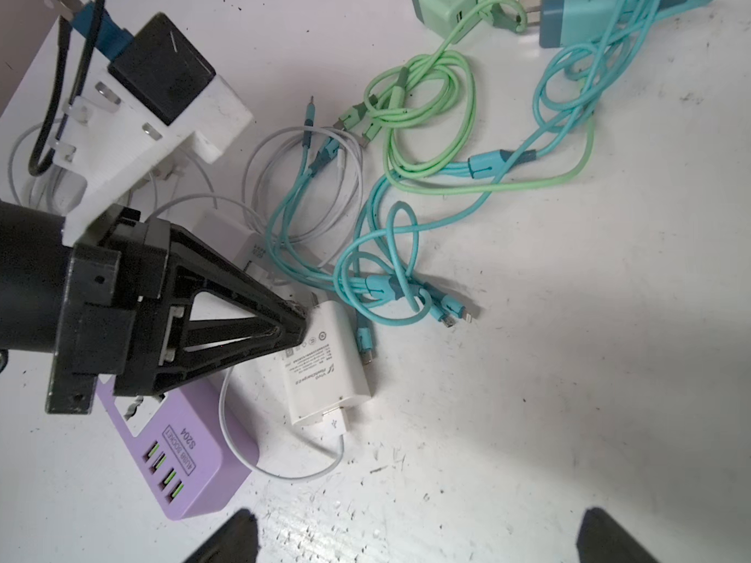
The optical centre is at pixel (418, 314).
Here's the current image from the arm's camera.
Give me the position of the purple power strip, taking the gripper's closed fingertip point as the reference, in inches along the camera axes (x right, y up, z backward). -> (-5.4, -1.2, -4.9)
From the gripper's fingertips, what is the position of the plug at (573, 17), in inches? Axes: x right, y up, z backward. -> (3.8, 8.8, -5.3)
